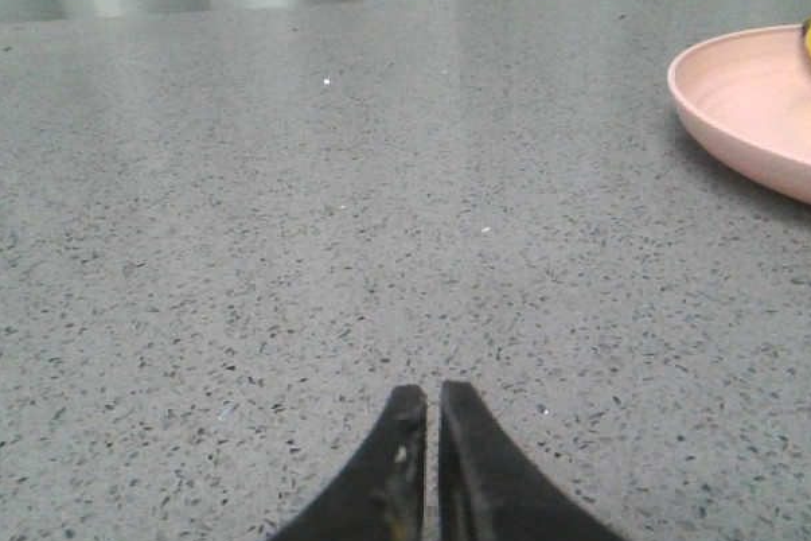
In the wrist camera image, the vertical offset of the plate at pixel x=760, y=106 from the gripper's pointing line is 3.3 cm up.
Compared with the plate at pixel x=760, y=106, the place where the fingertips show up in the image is lower.
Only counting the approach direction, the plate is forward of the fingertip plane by 24.4 cm.
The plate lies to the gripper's right.
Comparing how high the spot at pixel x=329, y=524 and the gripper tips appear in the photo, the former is lower.
